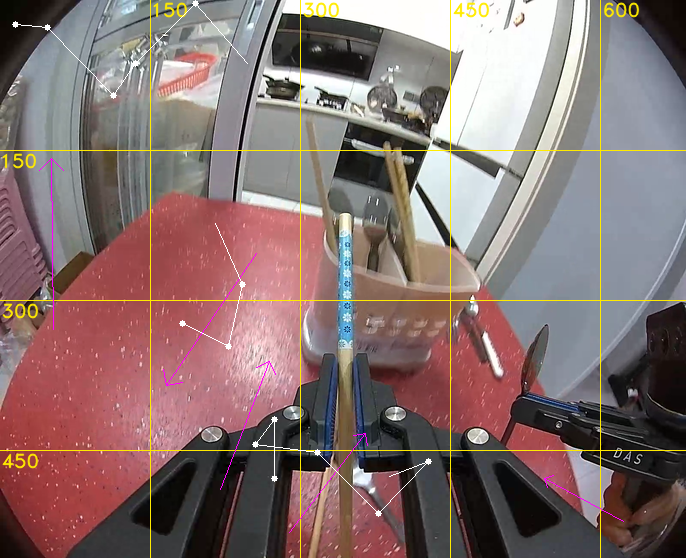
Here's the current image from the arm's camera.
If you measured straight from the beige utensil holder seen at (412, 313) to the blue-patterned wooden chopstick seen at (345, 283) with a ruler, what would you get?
The segment joining the beige utensil holder seen at (412, 313) and the blue-patterned wooden chopstick seen at (345, 283) has a length of 119 mm.
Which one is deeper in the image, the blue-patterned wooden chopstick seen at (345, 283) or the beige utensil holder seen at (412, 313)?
Between the blue-patterned wooden chopstick seen at (345, 283) and the beige utensil holder seen at (412, 313), the one that lies farther from the camera is the beige utensil holder.
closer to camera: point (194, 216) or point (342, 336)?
Of the two, point (194, 216) and point (342, 336), the one nearest the camera is point (342, 336).
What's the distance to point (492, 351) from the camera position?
Looking through the camera, point (492, 351) is about 350 mm away.
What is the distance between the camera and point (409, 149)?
The range from the camera to point (409, 149) is 1649 mm.
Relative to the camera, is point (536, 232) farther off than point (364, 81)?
No.
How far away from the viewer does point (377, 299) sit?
Point (377, 299) is at a depth of 218 mm.
